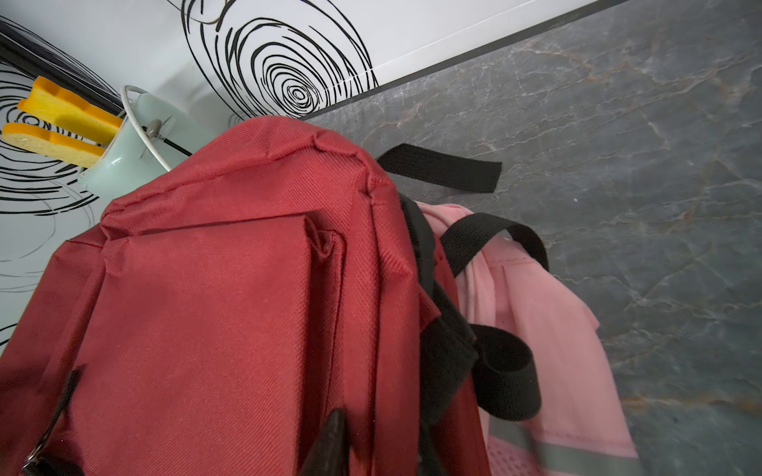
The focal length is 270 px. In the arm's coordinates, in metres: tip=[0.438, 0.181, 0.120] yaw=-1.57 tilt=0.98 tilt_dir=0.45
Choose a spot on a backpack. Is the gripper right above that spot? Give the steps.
Backpack: at (244, 331)
Going straight down, the gripper lands at: (375, 390)
Offset right in the image ~ -0.055 m
Offset up in the image ~ 0.019 m
Image right, in the arm's axes = (cos(yaw), sin(yaw)) = (cos(-1.57), sin(-1.57)) = (0.001, -1.000)
Image up, in the arm's axes = (-sin(yaw), cos(yaw)) = (1.000, 0.001)
Move = offset right * image right + offset up * image up = -0.055 * (0.001, -1.000) + 0.019 * (1.000, 0.001) = (0.019, 0.055) m
Goal = tip + move = (0.438, 0.181) + (0.019, 0.055) = (0.457, 0.236) m
Distance to move = sqrt(0.019**2 + 0.055**2) = 0.058 m
Lined up (within 0.02 m)? 0.058 >= 0.02, so no
